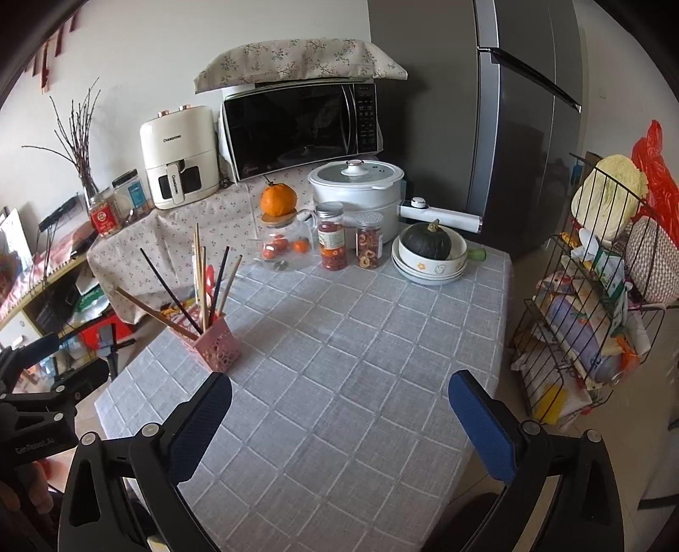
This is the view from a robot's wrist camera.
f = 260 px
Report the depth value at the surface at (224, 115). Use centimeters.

50.2 centimeters.

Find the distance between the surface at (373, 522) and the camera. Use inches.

I'd estimate 9.2 inches.

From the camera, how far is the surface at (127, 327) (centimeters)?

Maybe 79.2 centimeters.

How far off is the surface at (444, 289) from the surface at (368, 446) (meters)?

Roughly 0.355 meters.

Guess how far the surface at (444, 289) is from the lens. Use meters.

Looks like 0.524 meters.

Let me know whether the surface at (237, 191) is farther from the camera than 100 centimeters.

no

